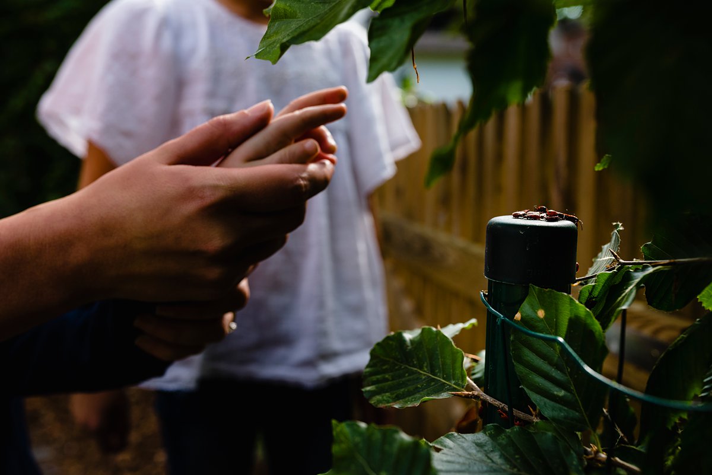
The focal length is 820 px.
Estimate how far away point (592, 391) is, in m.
0.367
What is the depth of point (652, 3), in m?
0.273
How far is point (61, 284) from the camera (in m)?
0.561
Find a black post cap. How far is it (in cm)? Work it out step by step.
Location: (530, 252)
Edge pixels: (485, 246), (575, 256)
Size in pixels = √((575 - 485)² + (256 - 246)²) = 91 px
Real size ≈ 4.3 cm
Distance = focal length · real size / size in pixels = 820 · 4.3 / 91 = 38.7 cm
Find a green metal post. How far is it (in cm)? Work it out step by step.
Location: (511, 288)
Edge pixels: (490, 423), (537, 221)
Size in pixels = √((537 - 490)² + (423 - 221)²) = 207 px
Real size ≈ 10.0 cm
Distance = focal length · real size / size in pixels = 820 · 10.0 / 207 = 39.6 cm
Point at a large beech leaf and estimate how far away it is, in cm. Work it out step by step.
Location: (558, 366)
Edge pixels: (542, 289), (577, 430)
Size in pixels = √((577 - 542)² + (430 - 289)²) = 145 px
Real size ≈ 6.7 cm
Distance = focal length · real size / size in pixels = 820 · 6.7 / 145 = 37.9 cm
